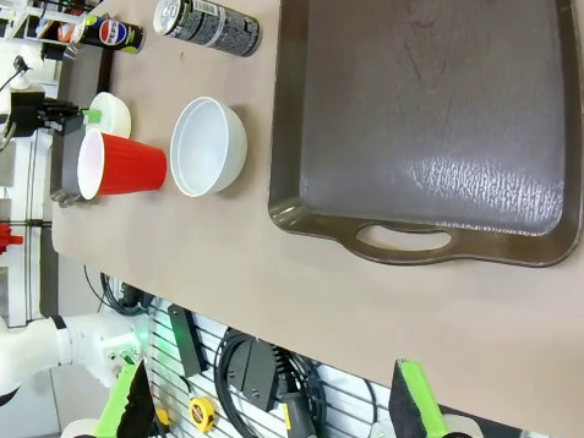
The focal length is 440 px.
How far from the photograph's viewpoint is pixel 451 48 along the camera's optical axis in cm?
32.8

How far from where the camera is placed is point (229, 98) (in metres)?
0.527

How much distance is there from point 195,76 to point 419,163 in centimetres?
36.0

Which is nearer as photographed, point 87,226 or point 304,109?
point 304,109

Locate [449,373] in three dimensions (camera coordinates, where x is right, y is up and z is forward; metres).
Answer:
(0.128, -0.122, 0.326)

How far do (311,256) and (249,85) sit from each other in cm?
21.6

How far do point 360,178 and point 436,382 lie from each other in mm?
188

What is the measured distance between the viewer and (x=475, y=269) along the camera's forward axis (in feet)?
1.043

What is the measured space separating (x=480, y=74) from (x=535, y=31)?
58mm

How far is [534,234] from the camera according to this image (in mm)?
285

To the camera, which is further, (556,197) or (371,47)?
(371,47)

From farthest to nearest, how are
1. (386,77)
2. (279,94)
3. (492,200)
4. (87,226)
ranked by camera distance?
(87,226)
(279,94)
(386,77)
(492,200)

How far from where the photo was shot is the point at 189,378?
82.4cm

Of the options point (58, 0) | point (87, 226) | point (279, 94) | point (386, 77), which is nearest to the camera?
point (386, 77)

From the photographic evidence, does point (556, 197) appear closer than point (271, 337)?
Yes

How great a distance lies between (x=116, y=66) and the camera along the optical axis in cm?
77.0

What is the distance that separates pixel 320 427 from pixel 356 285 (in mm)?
308

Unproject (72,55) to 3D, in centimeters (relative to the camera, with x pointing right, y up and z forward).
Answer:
(-53.5, 41.5, 96.0)

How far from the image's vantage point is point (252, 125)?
0.495 metres

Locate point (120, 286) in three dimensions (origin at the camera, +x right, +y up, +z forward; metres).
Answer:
(-0.405, -0.159, 0.990)

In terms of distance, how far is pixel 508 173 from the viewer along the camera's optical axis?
0.299 meters

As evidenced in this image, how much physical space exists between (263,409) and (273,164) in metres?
0.425

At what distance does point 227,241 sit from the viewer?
523 mm
